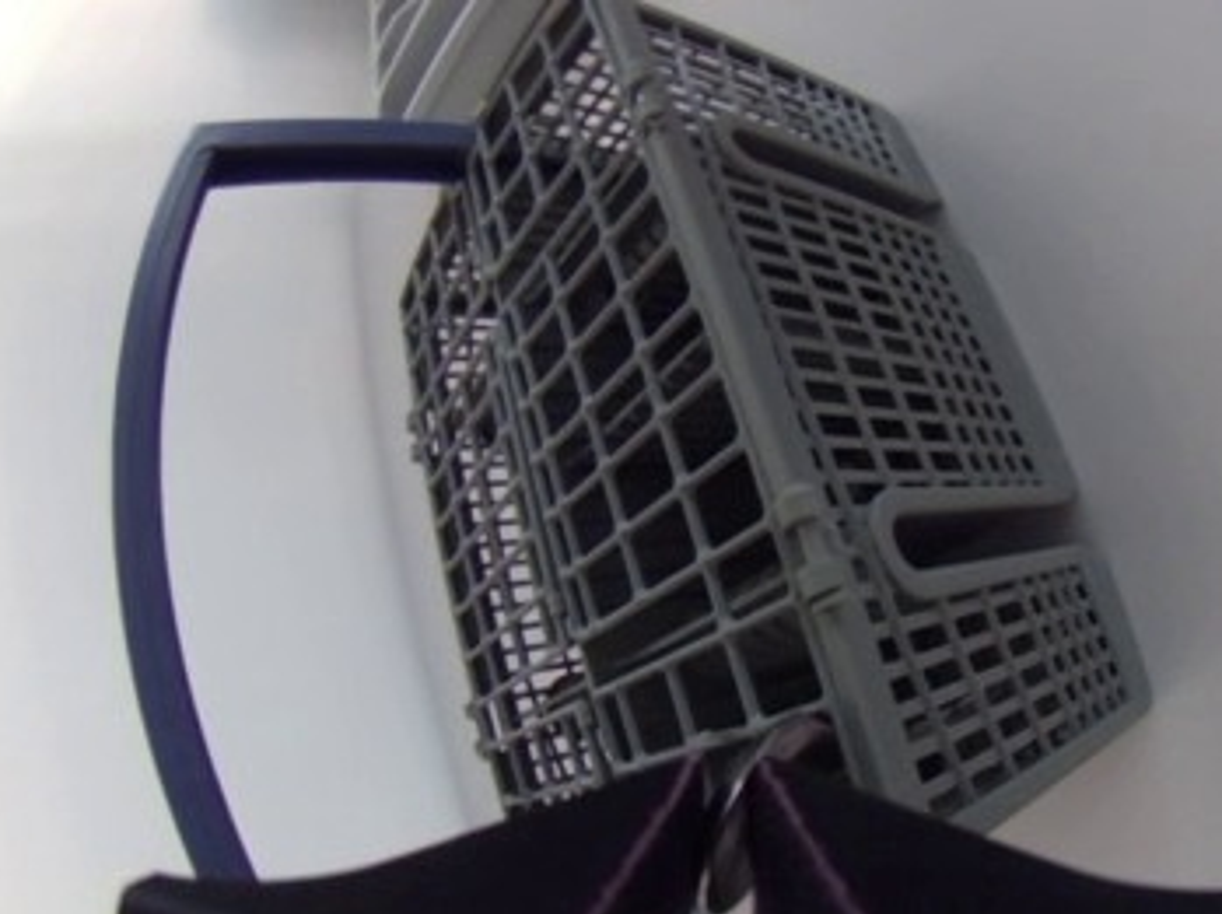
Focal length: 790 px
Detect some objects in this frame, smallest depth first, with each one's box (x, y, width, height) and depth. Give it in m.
- gray plastic cutlery basket: [403, 0, 745, 826]; 0.144 m
- blue plastic handle frame: [112, 119, 364, 760]; 0.155 m

